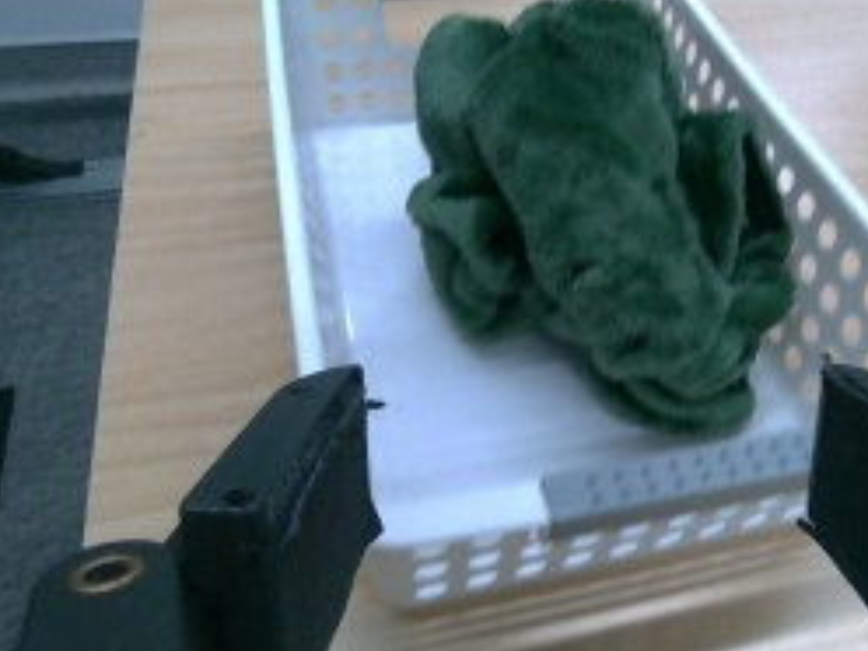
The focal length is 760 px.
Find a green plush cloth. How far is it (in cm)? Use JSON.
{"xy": [596, 208], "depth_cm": 22.0}
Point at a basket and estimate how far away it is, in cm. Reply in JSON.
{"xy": [530, 488], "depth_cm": 16.2}
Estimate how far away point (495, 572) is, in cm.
20.6
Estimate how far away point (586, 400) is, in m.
0.268
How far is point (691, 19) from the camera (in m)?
0.307
